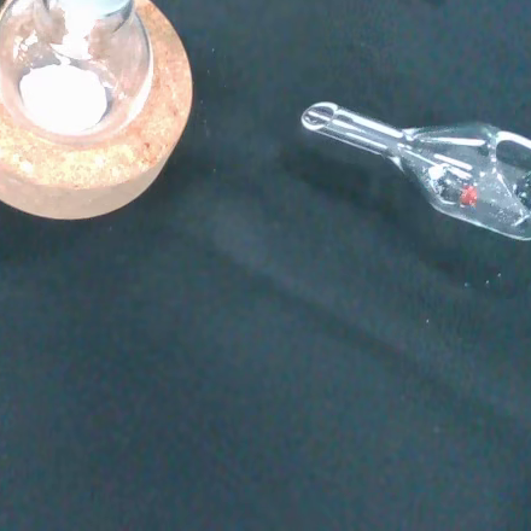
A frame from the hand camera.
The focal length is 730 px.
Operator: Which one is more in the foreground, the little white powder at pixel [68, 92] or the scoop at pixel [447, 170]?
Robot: the little white powder
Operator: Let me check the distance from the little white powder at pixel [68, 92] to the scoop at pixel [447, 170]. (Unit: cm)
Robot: roughly 14.1 cm
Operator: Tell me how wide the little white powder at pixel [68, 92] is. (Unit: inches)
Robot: roughly 1.0 in
